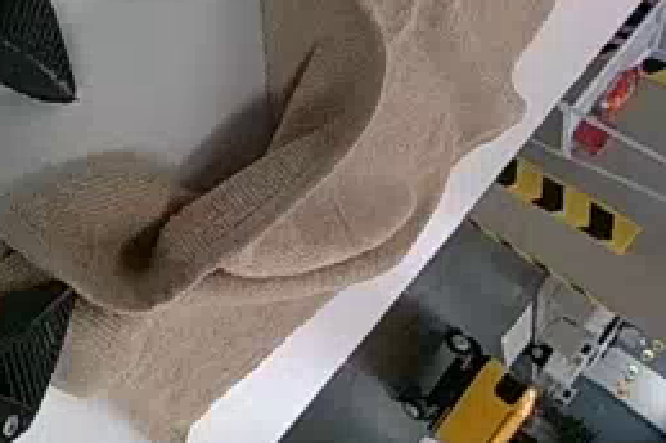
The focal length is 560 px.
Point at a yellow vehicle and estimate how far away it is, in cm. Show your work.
Pixel: (477, 408)
Edges: (438, 439), (497, 364)
Size in pixels = √((497 - 438)² + (439 - 364)²) = 95 px
Actual size ≈ 69.7 cm
Distance from the camera = focal length × actual size / size in pixels = 560 × 69.7 / 95 = 410.9 cm
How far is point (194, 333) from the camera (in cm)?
32.8
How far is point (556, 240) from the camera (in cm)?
226.8
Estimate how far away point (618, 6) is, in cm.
53.4
